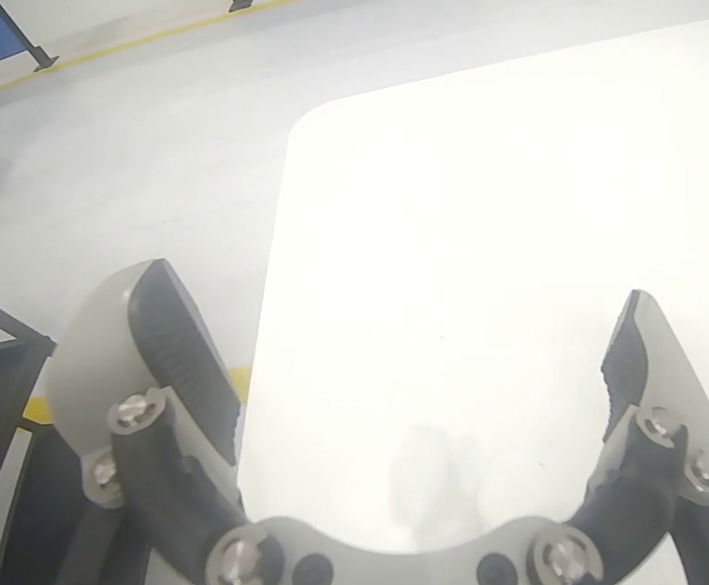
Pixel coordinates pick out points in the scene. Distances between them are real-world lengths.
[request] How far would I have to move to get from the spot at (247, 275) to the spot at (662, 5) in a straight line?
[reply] It comes to 192.5 centimeters.
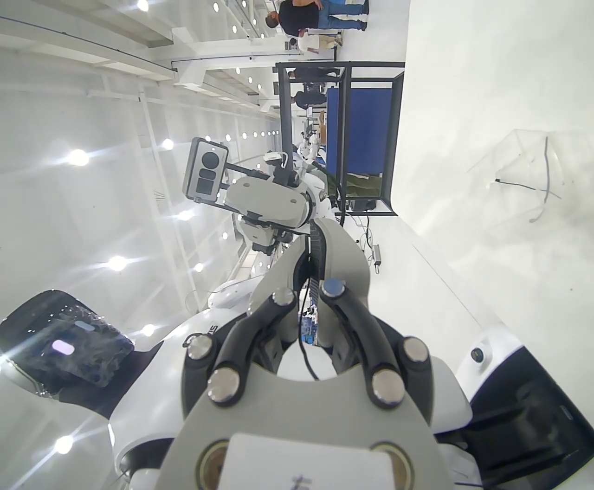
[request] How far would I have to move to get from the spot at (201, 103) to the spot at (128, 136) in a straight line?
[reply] It comes to 223.5 centimeters.
